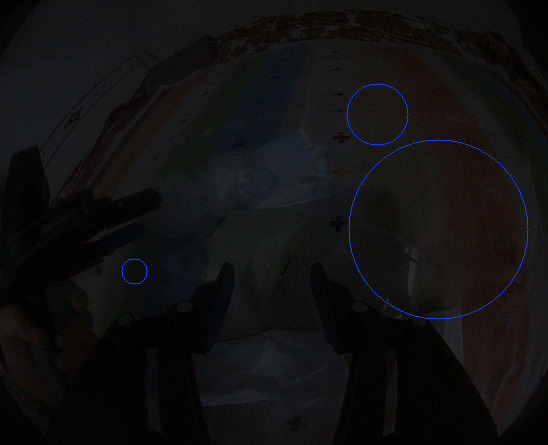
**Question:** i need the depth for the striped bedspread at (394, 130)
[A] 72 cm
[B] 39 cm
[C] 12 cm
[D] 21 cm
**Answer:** [D]

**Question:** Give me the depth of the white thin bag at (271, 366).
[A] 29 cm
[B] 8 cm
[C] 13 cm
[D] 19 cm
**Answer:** [C]

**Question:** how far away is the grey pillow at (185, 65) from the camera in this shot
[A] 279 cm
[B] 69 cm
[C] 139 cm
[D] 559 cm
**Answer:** [B]

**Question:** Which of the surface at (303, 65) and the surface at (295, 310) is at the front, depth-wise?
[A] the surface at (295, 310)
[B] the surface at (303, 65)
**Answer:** [A]

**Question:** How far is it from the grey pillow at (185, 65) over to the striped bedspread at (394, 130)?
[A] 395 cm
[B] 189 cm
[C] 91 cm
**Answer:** [C]

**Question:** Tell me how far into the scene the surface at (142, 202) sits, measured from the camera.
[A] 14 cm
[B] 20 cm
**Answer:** [A]

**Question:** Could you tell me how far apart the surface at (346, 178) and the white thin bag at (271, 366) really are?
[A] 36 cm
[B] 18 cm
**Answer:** [B]

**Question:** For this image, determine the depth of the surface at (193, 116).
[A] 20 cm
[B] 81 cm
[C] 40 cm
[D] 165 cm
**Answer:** [C]

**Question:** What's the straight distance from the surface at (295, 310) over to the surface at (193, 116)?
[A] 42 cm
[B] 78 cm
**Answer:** [A]

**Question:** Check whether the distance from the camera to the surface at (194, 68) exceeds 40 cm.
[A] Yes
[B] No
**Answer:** [A]

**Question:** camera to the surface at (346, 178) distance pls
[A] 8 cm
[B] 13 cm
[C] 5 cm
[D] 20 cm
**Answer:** [D]

